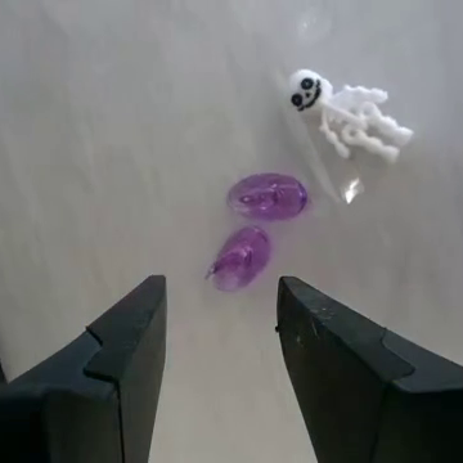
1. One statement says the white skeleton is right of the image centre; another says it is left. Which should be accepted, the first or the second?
the first
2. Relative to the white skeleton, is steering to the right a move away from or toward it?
toward
